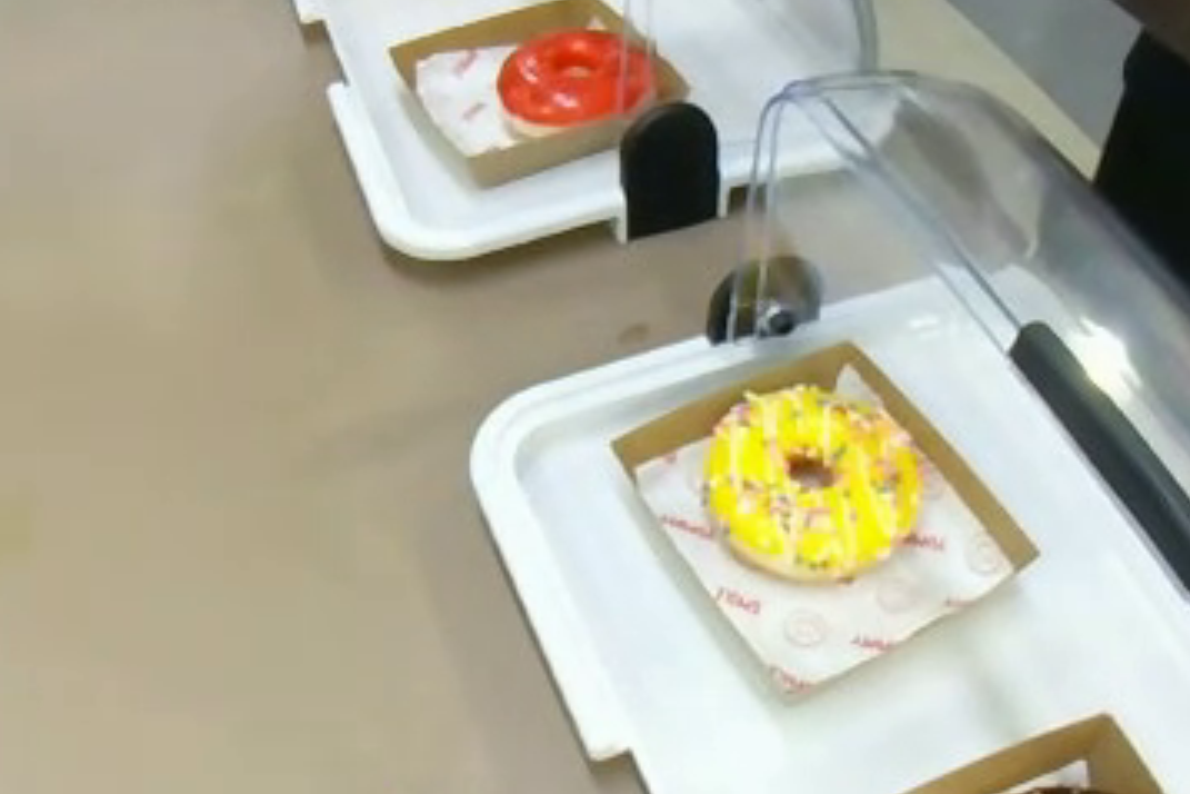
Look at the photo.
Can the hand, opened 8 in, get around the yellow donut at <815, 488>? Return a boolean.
True

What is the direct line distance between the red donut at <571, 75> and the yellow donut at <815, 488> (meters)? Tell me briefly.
Between the red donut at <571, 75> and the yellow donut at <815, 488>, the distance is 0.32 m.

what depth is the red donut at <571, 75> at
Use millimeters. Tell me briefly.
The camera sees the red donut at <571, 75> at a depth of 666 mm.

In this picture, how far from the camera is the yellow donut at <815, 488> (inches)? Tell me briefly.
Seen from the camera, the yellow donut at <815, 488> lies at a depth of 20 in.

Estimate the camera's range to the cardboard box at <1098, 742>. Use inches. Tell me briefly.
The distance from the camera to the cardboard box at <1098, 742> is 17 in.

